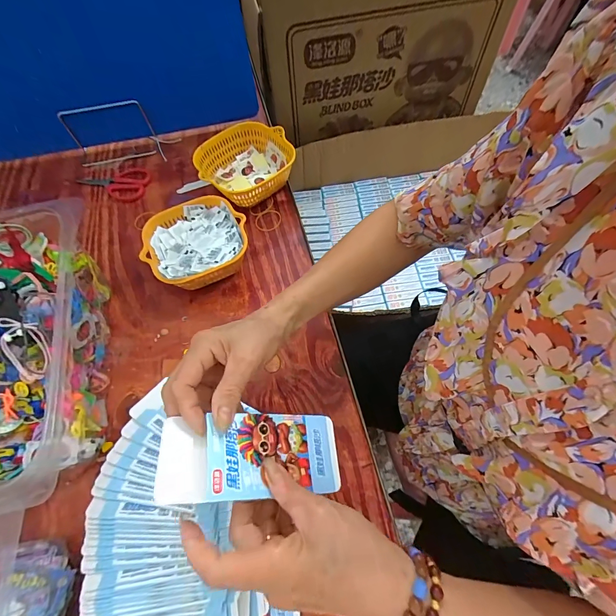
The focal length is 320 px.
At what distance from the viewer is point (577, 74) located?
178 millimetres

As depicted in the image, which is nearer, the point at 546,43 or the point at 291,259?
the point at 291,259

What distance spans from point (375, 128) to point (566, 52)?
2.209ft

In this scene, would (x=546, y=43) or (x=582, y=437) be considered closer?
(x=582, y=437)

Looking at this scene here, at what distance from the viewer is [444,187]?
0.301 metres

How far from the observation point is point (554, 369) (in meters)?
0.205

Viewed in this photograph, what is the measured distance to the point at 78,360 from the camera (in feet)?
1.284

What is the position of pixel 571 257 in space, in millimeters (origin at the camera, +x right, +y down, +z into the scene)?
(154, -30, 186)

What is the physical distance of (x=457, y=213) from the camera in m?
0.297

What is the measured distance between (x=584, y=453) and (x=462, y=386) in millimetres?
98

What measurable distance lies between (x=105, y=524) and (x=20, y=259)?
30.4 cm

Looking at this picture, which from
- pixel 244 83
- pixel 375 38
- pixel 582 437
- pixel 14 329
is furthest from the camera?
pixel 244 83

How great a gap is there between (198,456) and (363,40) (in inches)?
31.68

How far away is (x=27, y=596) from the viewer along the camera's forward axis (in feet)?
0.974

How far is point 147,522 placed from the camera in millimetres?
323

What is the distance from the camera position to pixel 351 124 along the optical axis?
0.802 m

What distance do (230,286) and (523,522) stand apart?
420mm

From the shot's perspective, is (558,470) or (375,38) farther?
(375,38)

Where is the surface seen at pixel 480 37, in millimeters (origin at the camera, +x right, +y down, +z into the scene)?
(381, -598, 705)

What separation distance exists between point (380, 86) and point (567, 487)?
0.831m

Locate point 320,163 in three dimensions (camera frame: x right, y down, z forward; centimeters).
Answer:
(3.1, -37.5, 82.4)

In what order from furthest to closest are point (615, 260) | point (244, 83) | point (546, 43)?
point (546, 43) → point (244, 83) → point (615, 260)

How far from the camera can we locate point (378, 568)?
0.201m
